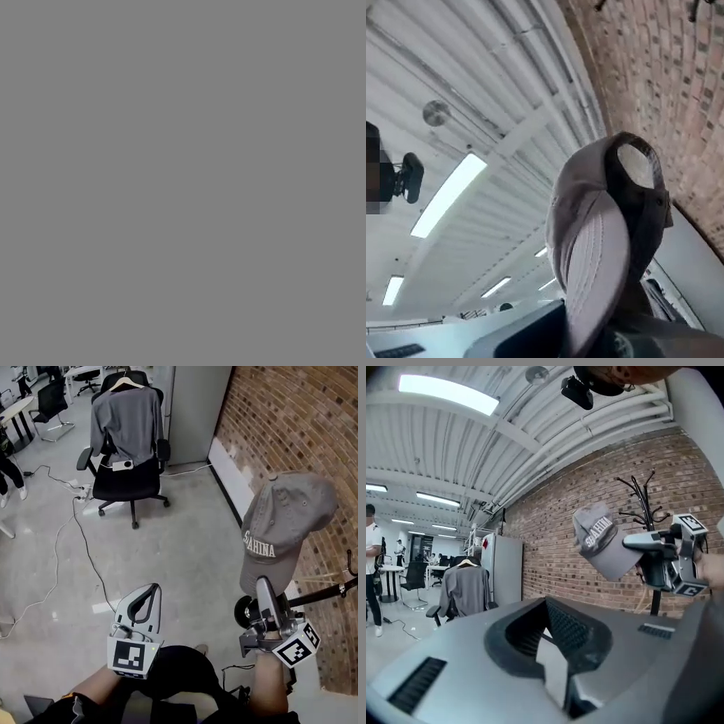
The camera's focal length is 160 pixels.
What's the distance from my viewpoint to the spot at (437, 197) (metres)? Answer in JSON. Answer: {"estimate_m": 1.47}
I'm wondering how far the spot at (460, 156) is from the spot at (451, 300). (Unit: metres) Answer in JSON. Answer: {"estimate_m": 4.44}
camera to the spot at (674, 95) distance pls
(Unit: metres) Answer in JSON. Answer: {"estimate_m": 0.69}
How far is it from the spot at (535, 128) over to the spot at (437, 197) (metres)? Answer in JSON. Answer: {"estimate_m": 1.22}
Of the two, the spot at (535, 128) and the spot at (691, 249), which is closest to the camera? Answer in JSON. Answer: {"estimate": "spot at (691, 249)"}
The spot at (451, 300) or the spot at (475, 131): which one is nearer the camera? Answer in JSON. Answer: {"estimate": "spot at (475, 131)"}
What is the depth value of the spot at (460, 156) (metres)? Answer in JSON. Answer: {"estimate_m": 1.75}
The spot at (475, 131) from the spot at (674, 95), distance (metres)? Answer in JSON. Answer: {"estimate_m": 1.72}
